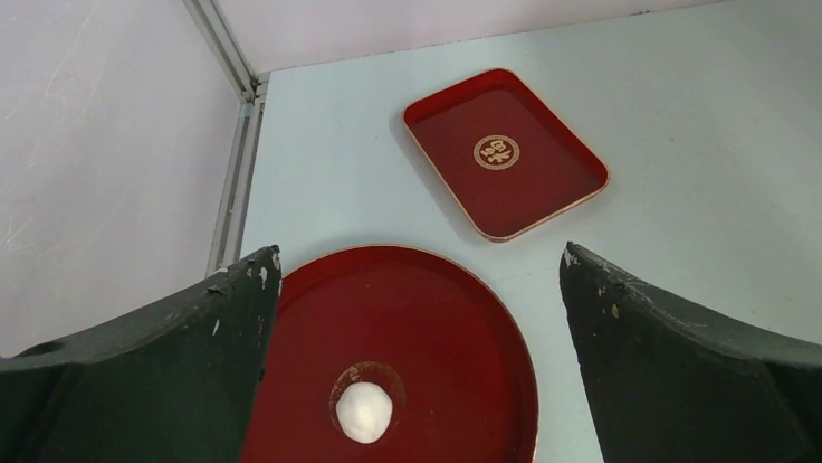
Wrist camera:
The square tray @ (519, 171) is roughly 16.5 cm across.
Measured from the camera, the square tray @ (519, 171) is 57.0 cm away.
